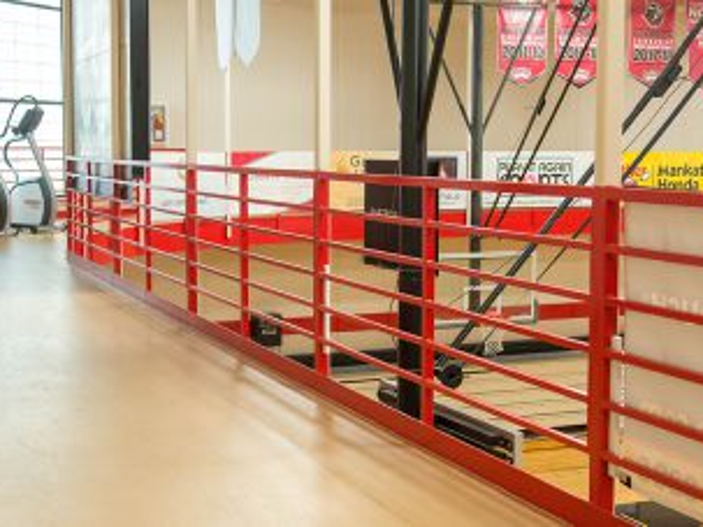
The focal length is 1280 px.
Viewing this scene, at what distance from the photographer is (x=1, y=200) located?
14.3 metres

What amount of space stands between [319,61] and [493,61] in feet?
32.2

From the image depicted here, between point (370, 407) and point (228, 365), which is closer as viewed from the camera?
point (370, 407)

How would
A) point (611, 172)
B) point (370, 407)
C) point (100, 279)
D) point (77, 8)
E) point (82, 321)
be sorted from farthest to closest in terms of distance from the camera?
point (77, 8)
point (100, 279)
point (82, 321)
point (370, 407)
point (611, 172)

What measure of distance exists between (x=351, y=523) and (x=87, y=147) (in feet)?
32.6

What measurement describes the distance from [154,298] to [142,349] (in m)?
1.73

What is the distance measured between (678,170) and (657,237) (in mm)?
11252

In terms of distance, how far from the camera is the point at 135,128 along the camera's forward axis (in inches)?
409

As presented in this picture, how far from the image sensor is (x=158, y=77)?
1416 cm

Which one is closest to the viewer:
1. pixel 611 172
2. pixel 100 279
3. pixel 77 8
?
pixel 611 172

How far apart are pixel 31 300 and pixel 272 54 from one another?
22.4 feet

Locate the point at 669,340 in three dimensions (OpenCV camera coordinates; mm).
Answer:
(861, 208, 3484)

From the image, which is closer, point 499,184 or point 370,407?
point 499,184

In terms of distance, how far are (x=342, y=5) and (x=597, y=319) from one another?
12055 millimetres

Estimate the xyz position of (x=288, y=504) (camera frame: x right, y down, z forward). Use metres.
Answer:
(-0.20, 0.75, 3.98)

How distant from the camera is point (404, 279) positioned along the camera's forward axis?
243 inches

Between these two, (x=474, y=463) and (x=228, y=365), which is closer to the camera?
(x=474, y=463)

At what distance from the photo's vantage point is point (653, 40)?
1368 centimetres

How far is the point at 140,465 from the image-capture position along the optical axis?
174 inches

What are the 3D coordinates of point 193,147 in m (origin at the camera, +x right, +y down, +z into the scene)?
(-1.03, -0.76, 8.33)

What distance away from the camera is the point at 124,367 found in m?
6.28

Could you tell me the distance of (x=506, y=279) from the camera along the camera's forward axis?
4.12 meters

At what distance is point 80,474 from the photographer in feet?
14.1
